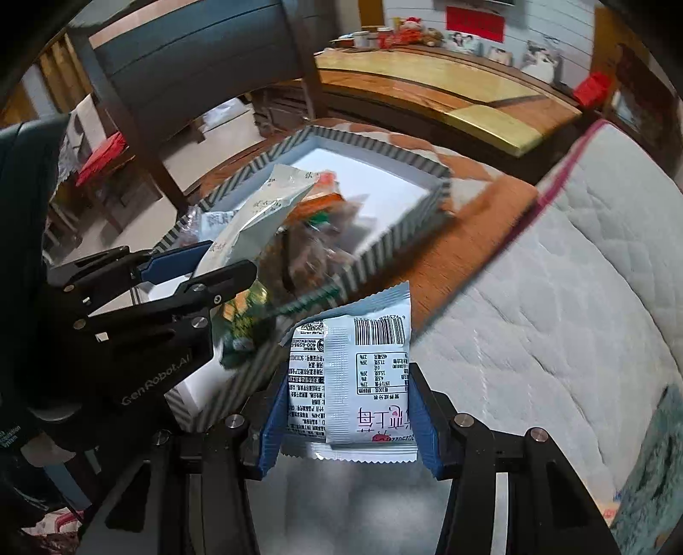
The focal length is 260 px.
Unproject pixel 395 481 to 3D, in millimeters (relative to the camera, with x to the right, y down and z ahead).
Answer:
(41, 141, 167)

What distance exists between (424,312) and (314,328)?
129 mm

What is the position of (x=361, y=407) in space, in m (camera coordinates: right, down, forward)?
(0.007, 0.043, 0.100)

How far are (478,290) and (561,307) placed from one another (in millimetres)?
103

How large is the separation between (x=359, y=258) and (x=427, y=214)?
9.6 centimetres

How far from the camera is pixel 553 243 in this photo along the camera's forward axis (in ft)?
0.79

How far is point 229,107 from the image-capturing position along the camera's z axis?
155.9cm

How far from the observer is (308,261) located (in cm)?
18.5

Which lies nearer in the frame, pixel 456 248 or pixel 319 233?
pixel 319 233

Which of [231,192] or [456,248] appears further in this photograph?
[231,192]

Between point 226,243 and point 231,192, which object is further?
point 231,192

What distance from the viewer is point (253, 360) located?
0.557ft

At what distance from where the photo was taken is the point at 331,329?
112mm

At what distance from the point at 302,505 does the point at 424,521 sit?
0.329 feet

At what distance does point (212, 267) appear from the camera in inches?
5.81

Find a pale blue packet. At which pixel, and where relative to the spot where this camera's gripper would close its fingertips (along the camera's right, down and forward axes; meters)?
(363, 376), offset (0.007, -0.006, -0.026)

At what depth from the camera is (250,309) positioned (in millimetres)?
183

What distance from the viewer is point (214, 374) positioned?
8.53 inches
